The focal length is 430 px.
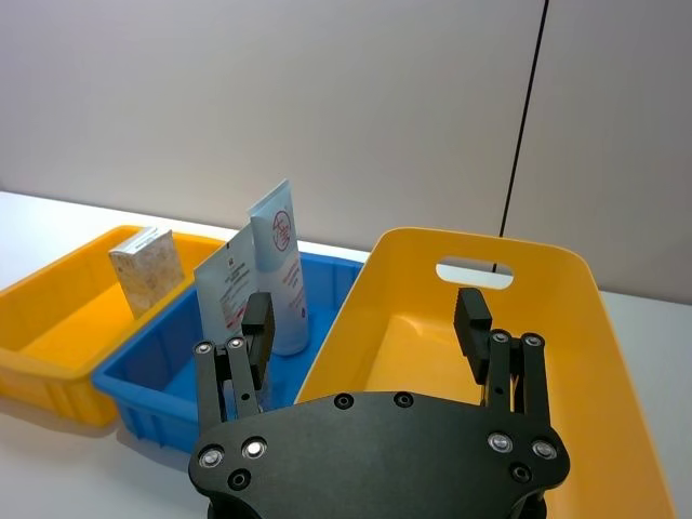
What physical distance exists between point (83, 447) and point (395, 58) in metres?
0.49

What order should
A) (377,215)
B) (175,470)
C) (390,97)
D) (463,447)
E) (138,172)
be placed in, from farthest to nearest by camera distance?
(138,172) > (377,215) > (390,97) > (175,470) > (463,447)

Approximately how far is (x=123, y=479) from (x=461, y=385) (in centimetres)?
30.4

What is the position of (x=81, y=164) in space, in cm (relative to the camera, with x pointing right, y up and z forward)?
(-46.8, 16.3, 74.1)

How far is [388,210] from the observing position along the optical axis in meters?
0.59

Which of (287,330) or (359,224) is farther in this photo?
(359,224)

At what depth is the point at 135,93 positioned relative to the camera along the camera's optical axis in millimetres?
623

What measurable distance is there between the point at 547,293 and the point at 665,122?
0.729 feet

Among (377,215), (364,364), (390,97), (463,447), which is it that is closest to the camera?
(463,447)

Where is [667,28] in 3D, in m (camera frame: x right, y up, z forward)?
(0.293, 0.210, 0.386)

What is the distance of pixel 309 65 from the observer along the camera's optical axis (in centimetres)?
51.4

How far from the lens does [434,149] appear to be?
521 millimetres

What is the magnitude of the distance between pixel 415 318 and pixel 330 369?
8.15 inches

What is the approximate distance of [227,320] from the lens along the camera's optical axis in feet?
1.06

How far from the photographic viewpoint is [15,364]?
1.143 ft

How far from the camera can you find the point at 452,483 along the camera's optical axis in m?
0.10

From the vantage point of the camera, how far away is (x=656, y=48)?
1.299ft

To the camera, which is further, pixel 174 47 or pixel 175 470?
pixel 174 47

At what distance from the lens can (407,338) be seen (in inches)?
18.41

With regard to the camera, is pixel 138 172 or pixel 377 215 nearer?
pixel 377 215

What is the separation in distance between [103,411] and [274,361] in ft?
0.50

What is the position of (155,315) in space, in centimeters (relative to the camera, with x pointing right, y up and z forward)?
(-17.7, -5.3, 38.8)

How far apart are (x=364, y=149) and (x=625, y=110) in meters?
0.29
